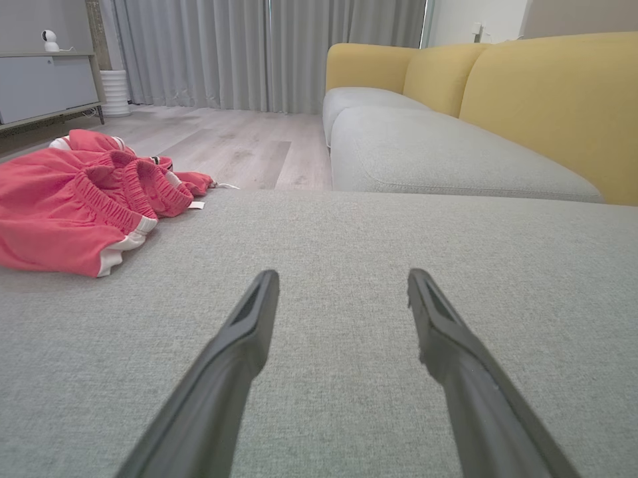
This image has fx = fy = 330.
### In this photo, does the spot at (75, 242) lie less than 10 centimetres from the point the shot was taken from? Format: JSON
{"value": false}

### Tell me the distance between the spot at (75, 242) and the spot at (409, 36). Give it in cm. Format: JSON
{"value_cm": 383.1}

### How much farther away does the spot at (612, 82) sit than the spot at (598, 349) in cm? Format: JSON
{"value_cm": 50.5}

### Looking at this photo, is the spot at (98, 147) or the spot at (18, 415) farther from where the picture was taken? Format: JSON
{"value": "spot at (98, 147)"}

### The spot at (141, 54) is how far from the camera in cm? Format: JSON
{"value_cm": 341.8}

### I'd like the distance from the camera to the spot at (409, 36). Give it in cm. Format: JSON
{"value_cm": 328.4}

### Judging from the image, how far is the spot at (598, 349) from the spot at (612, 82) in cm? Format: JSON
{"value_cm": 83.9}

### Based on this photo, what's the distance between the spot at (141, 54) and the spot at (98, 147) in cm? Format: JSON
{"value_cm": 382.2}

